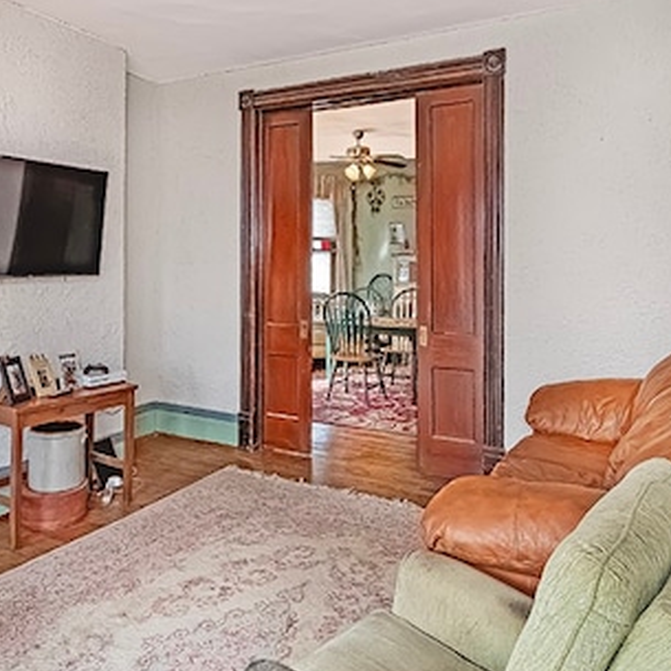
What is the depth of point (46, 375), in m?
3.646
